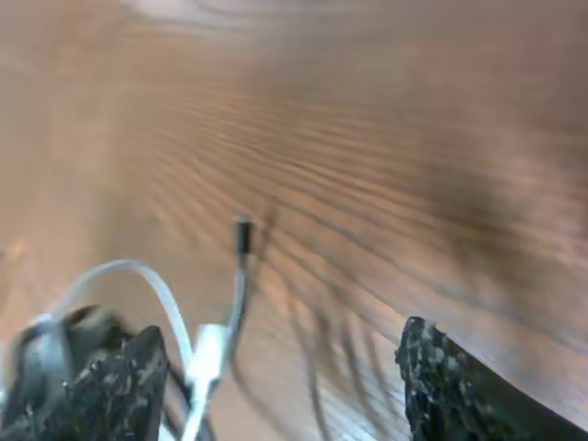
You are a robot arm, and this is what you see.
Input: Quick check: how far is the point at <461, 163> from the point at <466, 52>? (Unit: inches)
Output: About 2 in
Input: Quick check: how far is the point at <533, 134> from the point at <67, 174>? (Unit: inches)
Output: About 27 in
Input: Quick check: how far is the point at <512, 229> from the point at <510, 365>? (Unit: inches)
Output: About 2 in
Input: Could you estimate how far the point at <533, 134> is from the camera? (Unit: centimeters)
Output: About 17 cm
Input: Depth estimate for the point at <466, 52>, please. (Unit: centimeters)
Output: About 19 cm
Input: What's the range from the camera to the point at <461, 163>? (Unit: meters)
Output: About 0.19 m
